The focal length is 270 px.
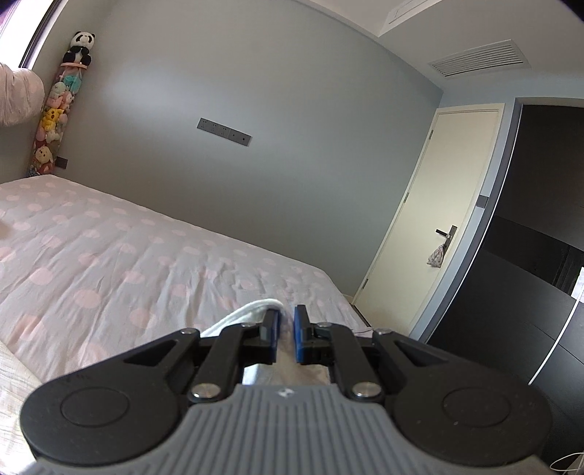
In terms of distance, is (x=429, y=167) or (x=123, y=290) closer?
(x=123, y=290)

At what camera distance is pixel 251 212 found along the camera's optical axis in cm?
219.1

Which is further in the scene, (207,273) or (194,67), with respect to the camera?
(194,67)

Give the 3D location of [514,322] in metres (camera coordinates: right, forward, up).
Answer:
(1.326, 1.139, -0.443)

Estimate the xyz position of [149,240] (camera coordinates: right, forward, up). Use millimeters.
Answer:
(-530, 960, 22)

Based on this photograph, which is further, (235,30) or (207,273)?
(235,30)

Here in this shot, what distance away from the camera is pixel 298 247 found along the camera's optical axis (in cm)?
236.5

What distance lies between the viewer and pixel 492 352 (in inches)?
47.83

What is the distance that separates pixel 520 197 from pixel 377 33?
5.931 feet

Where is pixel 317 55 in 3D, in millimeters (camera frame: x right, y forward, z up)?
(250, 1883, 1598)

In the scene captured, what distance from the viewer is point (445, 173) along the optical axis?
1968 mm

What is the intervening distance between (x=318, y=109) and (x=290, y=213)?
90.7 cm

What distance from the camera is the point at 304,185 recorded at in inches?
87.18

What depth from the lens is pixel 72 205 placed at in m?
0.87

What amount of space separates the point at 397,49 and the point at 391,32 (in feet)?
0.84

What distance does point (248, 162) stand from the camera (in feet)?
6.79

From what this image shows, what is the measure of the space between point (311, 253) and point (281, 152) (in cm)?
90.1

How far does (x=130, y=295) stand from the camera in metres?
0.61

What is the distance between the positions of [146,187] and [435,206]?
7.670 feet

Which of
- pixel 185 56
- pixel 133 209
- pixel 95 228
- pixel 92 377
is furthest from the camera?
pixel 185 56

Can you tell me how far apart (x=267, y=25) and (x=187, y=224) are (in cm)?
178.5

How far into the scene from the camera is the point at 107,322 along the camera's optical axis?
0.49 metres

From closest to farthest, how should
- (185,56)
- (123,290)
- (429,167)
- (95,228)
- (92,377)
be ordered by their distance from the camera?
1. (92,377)
2. (123,290)
3. (95,228)
4. (185,56)
5. (429,167)
